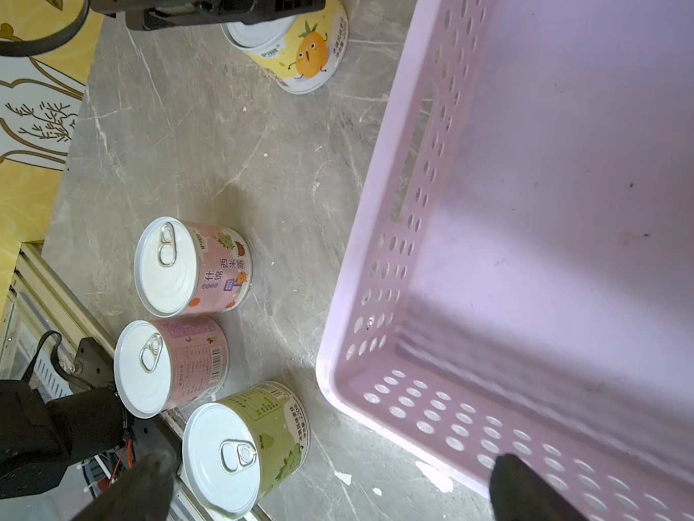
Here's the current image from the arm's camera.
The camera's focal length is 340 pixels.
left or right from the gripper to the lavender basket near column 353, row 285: right
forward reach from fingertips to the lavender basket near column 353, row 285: 9 centimeters
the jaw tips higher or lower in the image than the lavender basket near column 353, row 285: lower
